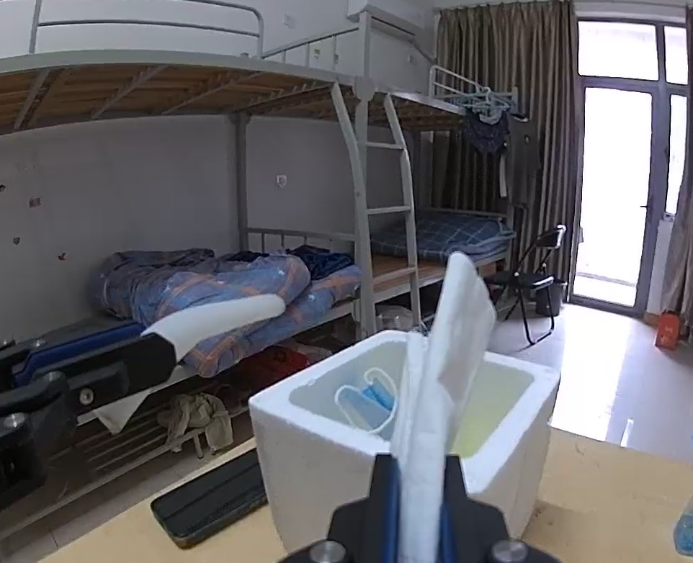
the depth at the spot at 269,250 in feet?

9.1ft.

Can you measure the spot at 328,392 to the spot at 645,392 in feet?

7.7ft.

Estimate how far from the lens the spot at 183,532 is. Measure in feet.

1.1ft.

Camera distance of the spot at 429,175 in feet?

13.5ft.

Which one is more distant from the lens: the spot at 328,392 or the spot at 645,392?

The spot at 645,392.

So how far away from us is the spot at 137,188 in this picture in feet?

7.2ft.

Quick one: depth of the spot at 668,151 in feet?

9.1ft.

